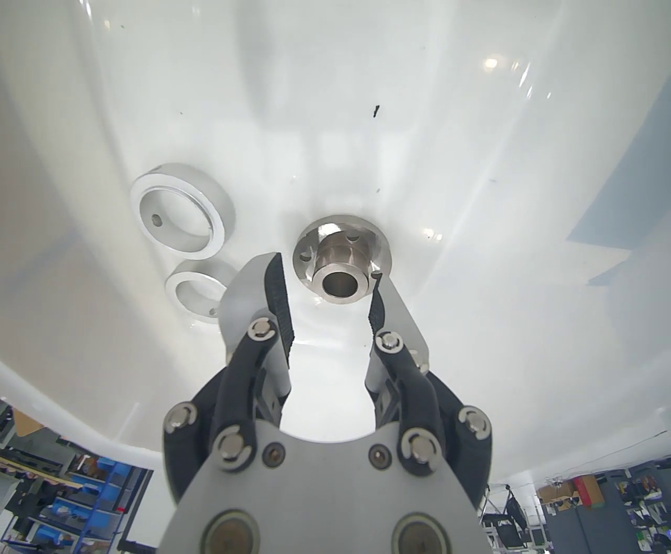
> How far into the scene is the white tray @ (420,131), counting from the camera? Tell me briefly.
Roughly 10.3cm from the viewpoint.
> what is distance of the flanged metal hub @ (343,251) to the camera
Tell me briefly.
12.4cm, roughly.
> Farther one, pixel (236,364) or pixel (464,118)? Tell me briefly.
Pixel (464,118).
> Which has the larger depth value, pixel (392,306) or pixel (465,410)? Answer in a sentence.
Pixel (392,306) is farther.
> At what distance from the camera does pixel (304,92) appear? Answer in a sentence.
The camera is 9.6cm from pixel (304,92).
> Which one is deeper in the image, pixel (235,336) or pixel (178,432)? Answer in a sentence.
Pixel (235,336), it's more distant.
